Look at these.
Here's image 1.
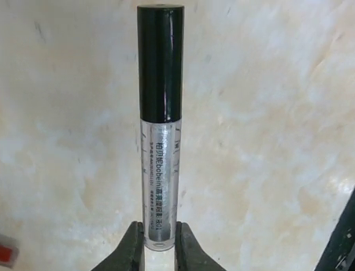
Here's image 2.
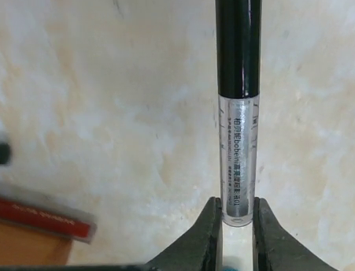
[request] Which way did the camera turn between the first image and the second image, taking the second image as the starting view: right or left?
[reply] right
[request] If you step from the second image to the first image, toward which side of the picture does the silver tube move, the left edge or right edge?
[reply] left edge
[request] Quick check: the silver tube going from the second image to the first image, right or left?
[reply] left
